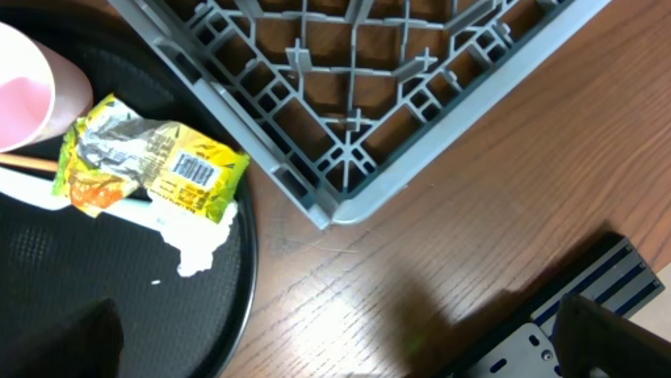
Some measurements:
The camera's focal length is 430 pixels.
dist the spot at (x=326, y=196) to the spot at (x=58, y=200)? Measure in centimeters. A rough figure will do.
22 centimetres.

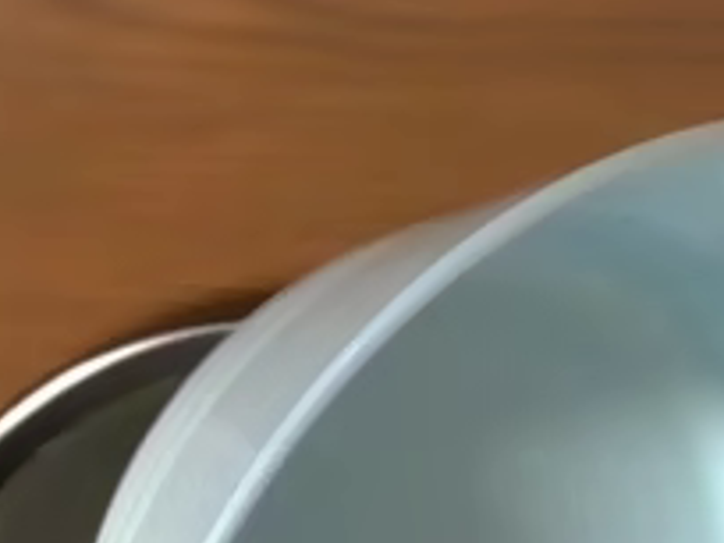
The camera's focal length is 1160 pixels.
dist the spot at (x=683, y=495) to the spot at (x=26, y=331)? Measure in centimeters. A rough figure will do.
36 centimetres.

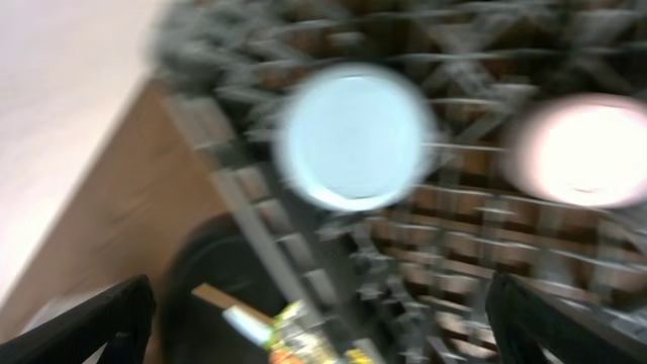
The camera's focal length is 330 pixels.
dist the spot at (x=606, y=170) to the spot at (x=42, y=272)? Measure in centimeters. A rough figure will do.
96 centimetres.

